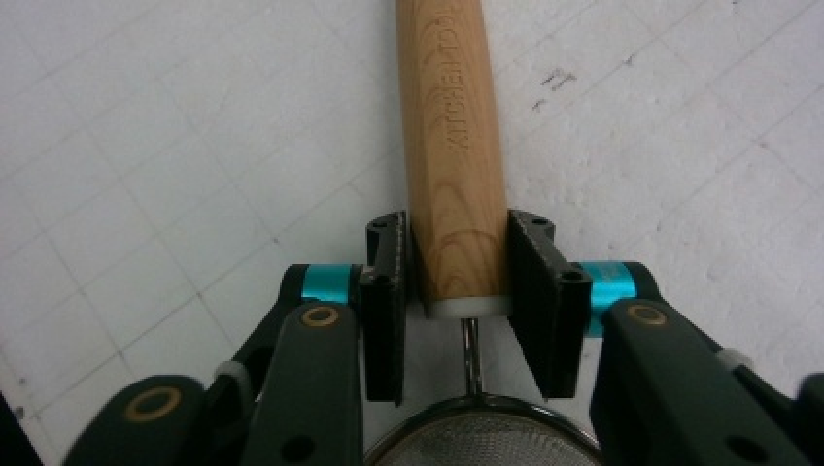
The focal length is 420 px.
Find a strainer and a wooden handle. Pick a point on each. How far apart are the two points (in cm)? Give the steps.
Strainer: pixel (479, 430), depth ≈ 8.3 cm
Wooden handle: pixel (447, 98), depth ≈ 9.5 cm
Gap across the image ≈ 6.9 cm
Depth gap = 9.5 - 8.3 = 1.2 cm
Distance = sqrt(gap across the image^2 + depth gap^2) = sqrt(6.9^2 + 1.2^2) = 7.0 cm
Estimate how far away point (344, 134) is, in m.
0.115
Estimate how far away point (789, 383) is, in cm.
10.0
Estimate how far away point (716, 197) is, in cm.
10.9
